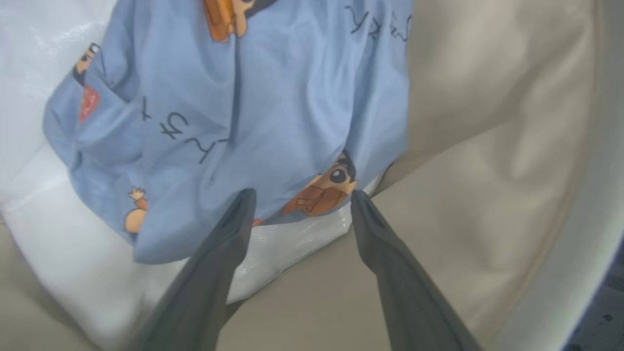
<question>If I'm looking through this camera, how far away is point 458,279 (centimetres)? A rough figure will do. Tell me briefly.</question>
<answer>12 cm from the camera.</answer>
<question>Estimate depth: point 536,211. Answer in centimetres. A rough figure will do. Answer in a sentence.</question>
<answer>I'd estimate 11 cm.</answer>
<question>Tell me the distance between point 482,316 and point 458,279. Answer in centimetres. A rough figure will do. Answer in a sentence.</question>
<answer>That's roughly 2 cm.</answer>
